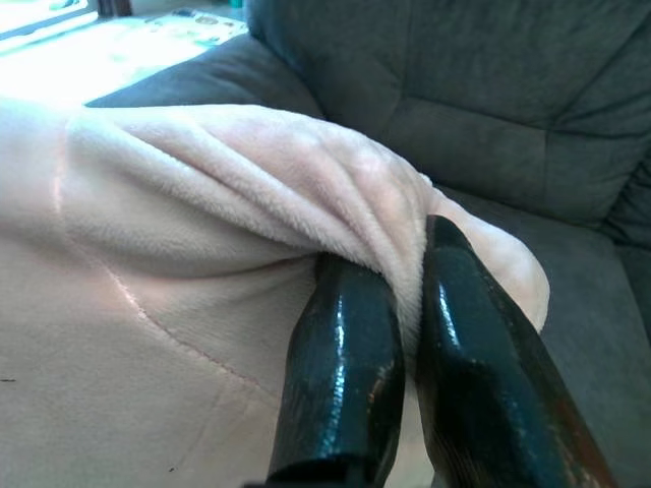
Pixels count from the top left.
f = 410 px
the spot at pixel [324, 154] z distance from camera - 7.6 cm
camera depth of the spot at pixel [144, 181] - 7.9 cm
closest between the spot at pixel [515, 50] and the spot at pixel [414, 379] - the spot at pixel [414, 379]
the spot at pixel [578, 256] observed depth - 57.5 cm
